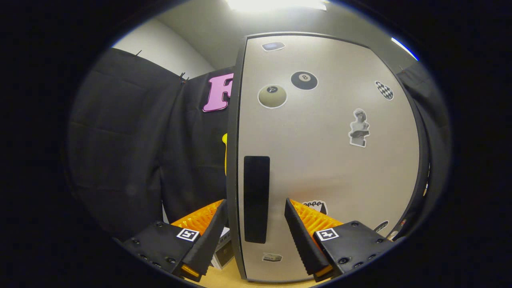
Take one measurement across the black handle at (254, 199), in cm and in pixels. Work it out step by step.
Real size ≈ 3.4 cm
Opposite edges: (243, 199), (269, 199)
Size in pixels = 269 - 243 = 26 px
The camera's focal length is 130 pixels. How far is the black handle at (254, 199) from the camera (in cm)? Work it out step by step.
Depth = focal length * real size / size in pixels = 130 * 3.4 / 26 = 17.0 cm
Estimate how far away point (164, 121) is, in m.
0.726
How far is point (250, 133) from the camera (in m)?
0.178
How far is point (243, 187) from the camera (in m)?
0.168
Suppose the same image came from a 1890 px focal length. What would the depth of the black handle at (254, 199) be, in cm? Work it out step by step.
Depth = focal length * real size / size in pixels = 1890 * 3.4 / 26 = 247.2 cm
